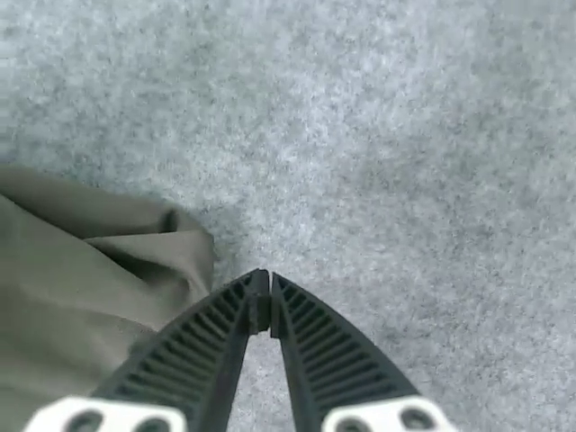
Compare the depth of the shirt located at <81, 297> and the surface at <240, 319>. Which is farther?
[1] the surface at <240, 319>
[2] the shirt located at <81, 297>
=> [2] the shirt located at <81, 297>
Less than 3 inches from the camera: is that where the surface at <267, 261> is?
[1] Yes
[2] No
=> [2] No
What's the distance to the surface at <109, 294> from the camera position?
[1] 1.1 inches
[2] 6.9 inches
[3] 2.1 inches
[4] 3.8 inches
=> [2] 6.9 inches
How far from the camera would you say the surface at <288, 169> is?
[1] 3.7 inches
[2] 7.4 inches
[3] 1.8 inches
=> [2] 7.4 inches
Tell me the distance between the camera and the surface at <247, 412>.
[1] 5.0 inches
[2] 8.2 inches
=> [2] 8.2 inches
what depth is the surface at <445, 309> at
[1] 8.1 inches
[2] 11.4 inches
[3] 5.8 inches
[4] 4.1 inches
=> [1] 8.1 inches
